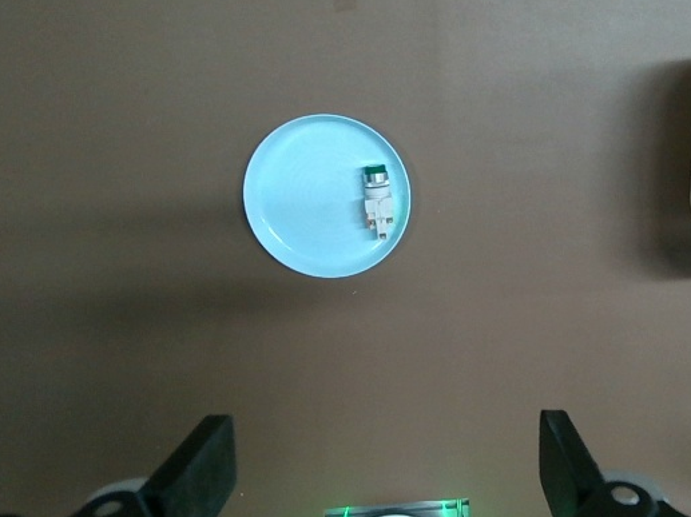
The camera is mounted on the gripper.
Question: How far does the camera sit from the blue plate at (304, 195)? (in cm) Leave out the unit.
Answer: 58.5

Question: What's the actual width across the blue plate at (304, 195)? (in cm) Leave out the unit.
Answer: 18.5

